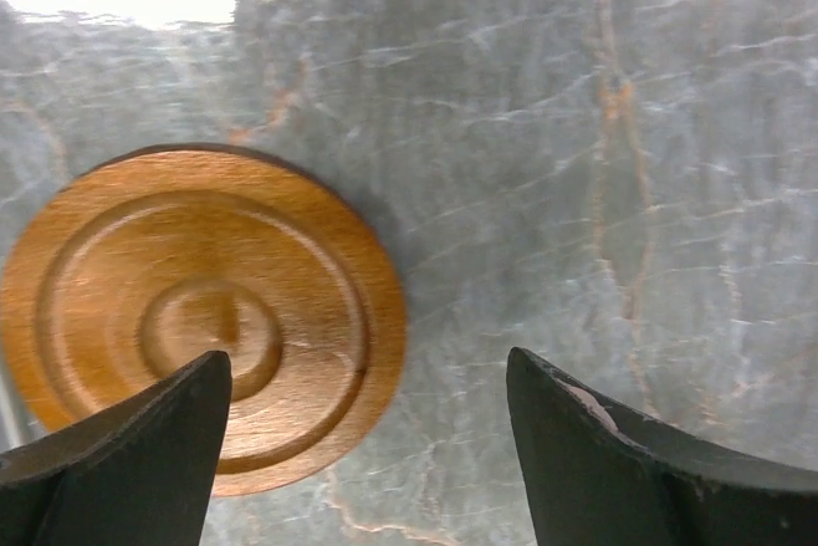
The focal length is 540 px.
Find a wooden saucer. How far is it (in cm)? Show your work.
Location: (194, 251)
Opposite edges: (20, 238), (395, 386)
Size in the image = sqrt((395 - 20)^2 + (386 - 238)^2) = 403 px
Physical size ≈ 10.6 cm
Depth = focal length * physical size / size in the image = 540 * 10.6 / 403 = 14.2 cm
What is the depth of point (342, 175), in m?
0.142
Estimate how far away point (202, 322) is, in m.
0.148
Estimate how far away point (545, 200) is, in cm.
15.3
